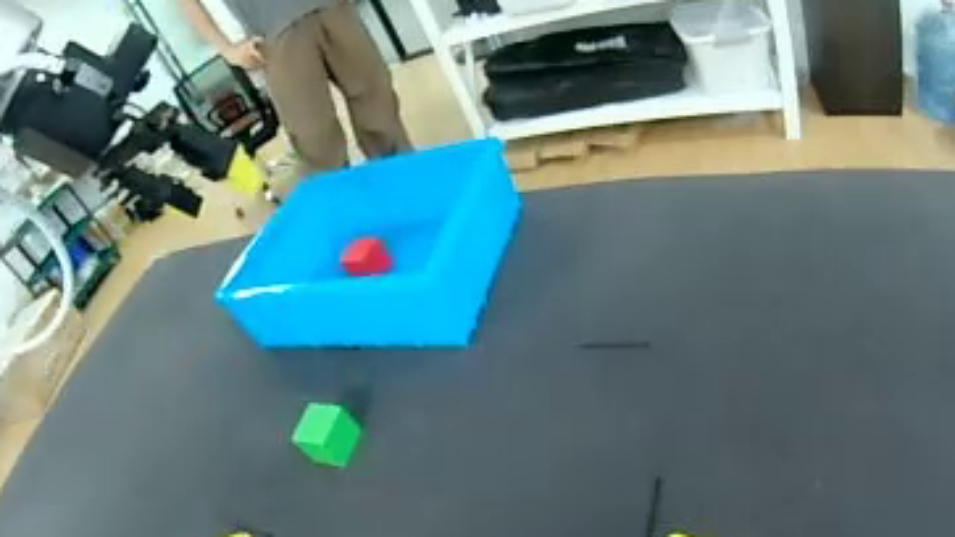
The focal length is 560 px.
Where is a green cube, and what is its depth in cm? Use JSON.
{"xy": [322, 433], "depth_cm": 35.2}
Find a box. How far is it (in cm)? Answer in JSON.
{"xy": [443, 293], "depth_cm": 36.2}
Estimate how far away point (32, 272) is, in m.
3.149
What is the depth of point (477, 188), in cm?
39.3
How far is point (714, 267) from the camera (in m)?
0.354
